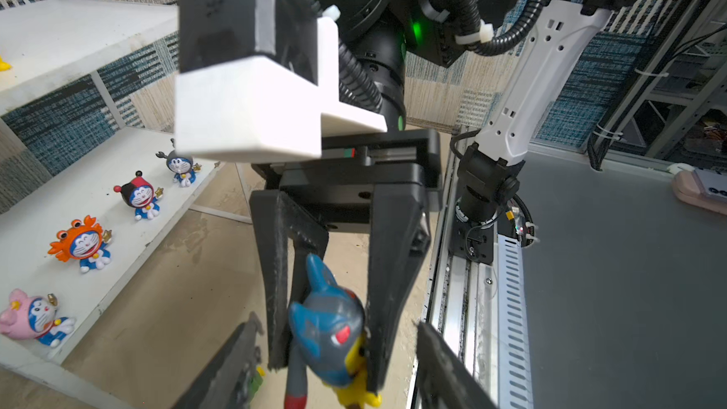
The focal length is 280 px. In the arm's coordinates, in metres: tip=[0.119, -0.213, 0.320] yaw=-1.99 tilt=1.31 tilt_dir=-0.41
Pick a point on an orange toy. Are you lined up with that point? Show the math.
Orange toy: pixel (81, 243)
Going straight down, the gripper lands at: (336, 368)
Gap right in the image ≈ -0.236 m
Gap up in the image ≈ 0.122 m
Image right, in the arm's axes = (cos(yaw), sin(yaw)) = (cos(-1.99), sin(-1.99)) = (-0.407, -0.913)
Image up, in the arm's axes = (-sin(yaw), cos(yaw)) = (0.913, -0.407)
Move = gap right × image right + gap up × image up = -0.236 × (-0.407, -0.913) + 0.122 × (0.913, -0.407) = (0.207, 0.166) m
Goal = tip + move = (0.119, -0.213) + (0.207, 0.166) = (0.326, -0.047) m
Distance to move = √(0.207² + 0.166²) = 0.265 m
Lined up (within 0.02 m)? 0.265 ≥ 0.02, so no
